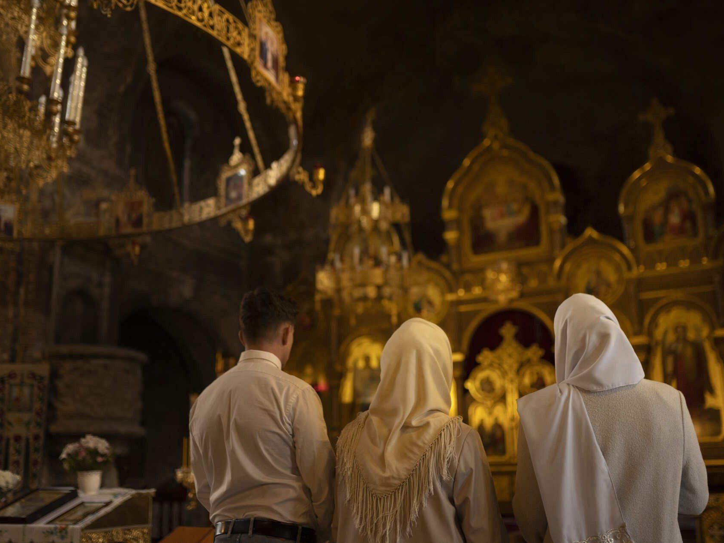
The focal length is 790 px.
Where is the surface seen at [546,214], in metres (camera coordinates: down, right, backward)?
(-0.70, 2.28, -9.77)

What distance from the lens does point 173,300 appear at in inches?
414

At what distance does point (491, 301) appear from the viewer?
9.77 metres

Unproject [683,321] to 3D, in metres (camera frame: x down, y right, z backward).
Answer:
(0.55, 3.55, -8.72)

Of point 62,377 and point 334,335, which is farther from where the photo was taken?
point 334,335

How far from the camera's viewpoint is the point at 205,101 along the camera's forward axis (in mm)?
11766

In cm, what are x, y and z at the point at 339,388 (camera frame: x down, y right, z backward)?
(154, -29, -1031)

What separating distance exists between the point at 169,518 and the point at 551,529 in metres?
8.10

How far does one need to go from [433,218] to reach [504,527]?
10888mm

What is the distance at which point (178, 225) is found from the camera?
213 inches

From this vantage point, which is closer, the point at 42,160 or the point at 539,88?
the point at 42,160

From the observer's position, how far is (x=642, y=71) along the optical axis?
11293 millimetres

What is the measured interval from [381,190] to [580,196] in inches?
126

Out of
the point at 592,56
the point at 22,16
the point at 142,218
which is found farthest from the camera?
the point at 592,56

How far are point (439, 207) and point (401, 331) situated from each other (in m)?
10.8

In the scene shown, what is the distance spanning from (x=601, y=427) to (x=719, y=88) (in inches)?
369

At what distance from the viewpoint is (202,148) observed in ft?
38.0

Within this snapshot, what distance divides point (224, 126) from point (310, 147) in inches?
54.2

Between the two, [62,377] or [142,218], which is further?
[62,377]

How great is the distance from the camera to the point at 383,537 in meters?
2.34

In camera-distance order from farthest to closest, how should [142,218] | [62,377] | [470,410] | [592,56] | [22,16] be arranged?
[592,56] → [470,410] → [62,377] → [142,218] → [22,16]

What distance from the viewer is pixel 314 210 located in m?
11.8

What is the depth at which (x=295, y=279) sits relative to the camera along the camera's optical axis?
11.6m
